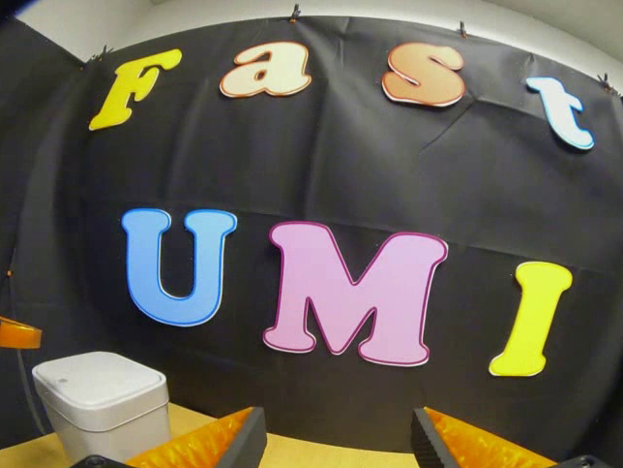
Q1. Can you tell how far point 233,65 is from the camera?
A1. 75 cm from the camera.

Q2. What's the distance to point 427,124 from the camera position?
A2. Estimated at 65 cm.

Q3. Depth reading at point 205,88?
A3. Estimated at 76 cm.

